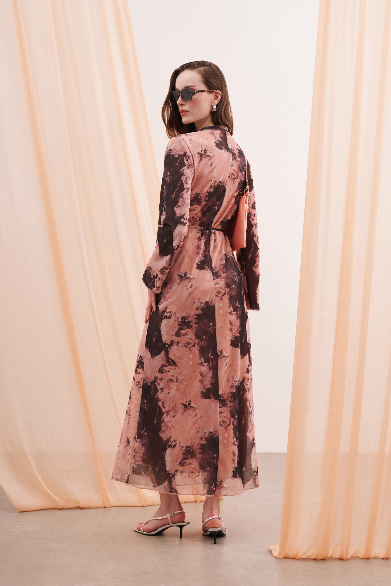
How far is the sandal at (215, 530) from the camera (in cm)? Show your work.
Edges: (214, 515), (214, 544)
Actual size ≈ 10.8 cm
Apparent size = 544 − 515 = 29 px
Focal length ≈ 890 px
Distance = focal length × actual size / apparent size = 890 × 10.8 / 29 = 331.4 cm
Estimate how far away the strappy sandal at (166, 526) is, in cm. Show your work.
Edges: (143, 534), (189, 521)
Actual size ≈ 18.4 cm
Apparent size = √((189 − 143)² + (534 − 521)²) = 48 px
Distance = focal length × actual size / apparent size = 890 × 18.4 / 48 = 341.2 cm
